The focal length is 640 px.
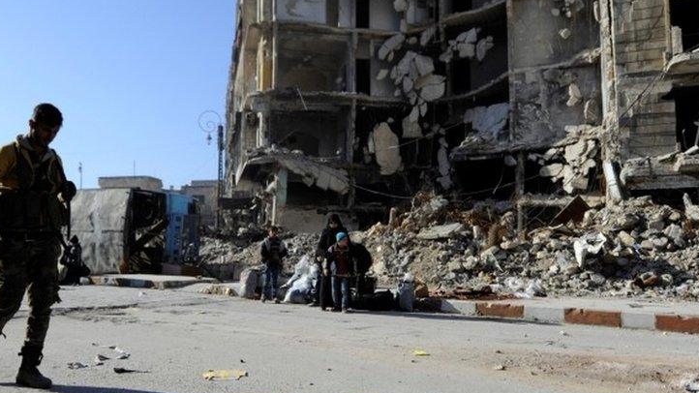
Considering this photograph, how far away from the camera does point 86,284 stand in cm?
1664

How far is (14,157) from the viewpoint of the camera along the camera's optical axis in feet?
13.1

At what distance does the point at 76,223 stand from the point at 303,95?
1424cm

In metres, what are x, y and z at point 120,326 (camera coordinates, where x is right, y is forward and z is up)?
(-2.54, 7.30, -1.44)

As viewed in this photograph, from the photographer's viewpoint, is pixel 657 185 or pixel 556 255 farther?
pixel 657 185

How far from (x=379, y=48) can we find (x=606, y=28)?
42.6 ft

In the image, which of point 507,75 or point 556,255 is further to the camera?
point 507,75

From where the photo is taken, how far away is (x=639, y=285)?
12.0m

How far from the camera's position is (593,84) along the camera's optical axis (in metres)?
25.2

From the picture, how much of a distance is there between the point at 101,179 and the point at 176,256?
117 feet

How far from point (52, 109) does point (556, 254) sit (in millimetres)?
12065

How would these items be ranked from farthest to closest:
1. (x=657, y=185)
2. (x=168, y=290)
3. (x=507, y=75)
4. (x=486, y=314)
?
(x=507, y=75), (x=657, y=185), (x=168, y=290), (x=486, y=314)

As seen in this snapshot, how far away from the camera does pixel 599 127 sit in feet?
77.2

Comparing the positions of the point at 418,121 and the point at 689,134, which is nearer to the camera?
the point at 689,134

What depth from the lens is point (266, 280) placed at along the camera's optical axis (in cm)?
1161

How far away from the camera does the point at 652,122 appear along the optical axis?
2008cm

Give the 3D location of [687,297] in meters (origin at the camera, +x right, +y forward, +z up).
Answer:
(5.99, 11.00, -1.80)

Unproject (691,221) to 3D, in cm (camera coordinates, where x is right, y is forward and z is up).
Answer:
(820, 1480, -60)

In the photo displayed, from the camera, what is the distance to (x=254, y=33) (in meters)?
34.0

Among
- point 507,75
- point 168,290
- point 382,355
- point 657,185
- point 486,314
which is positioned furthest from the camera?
point 507,75

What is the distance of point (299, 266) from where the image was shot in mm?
11978

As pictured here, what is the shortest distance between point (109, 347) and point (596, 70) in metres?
23.8

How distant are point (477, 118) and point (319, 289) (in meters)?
21.2
